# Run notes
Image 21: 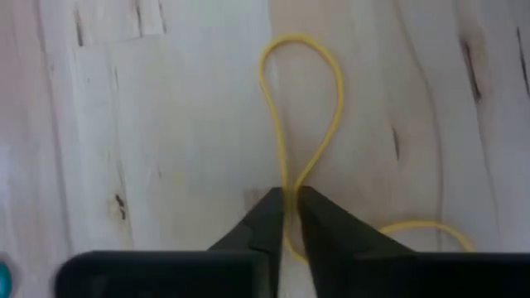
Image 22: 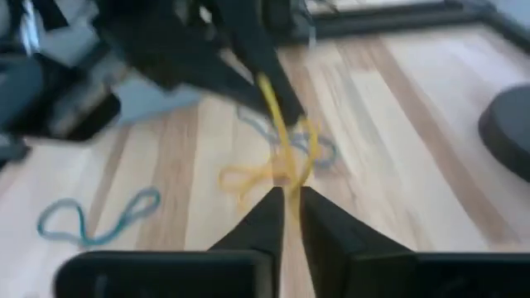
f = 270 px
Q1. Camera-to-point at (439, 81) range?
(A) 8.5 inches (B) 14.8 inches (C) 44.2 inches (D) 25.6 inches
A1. (B)

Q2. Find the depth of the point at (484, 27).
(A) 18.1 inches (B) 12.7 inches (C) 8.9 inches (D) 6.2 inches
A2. (A)

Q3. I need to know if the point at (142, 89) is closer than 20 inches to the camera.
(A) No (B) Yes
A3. (B)

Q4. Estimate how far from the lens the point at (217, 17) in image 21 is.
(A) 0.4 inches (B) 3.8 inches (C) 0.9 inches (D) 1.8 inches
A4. (B)

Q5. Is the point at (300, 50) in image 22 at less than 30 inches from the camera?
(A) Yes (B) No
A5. (A)

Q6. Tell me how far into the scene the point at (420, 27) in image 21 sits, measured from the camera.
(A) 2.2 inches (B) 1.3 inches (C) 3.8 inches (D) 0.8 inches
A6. (C)

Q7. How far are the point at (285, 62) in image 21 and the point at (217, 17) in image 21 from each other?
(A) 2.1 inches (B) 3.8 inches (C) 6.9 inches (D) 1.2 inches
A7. (D)

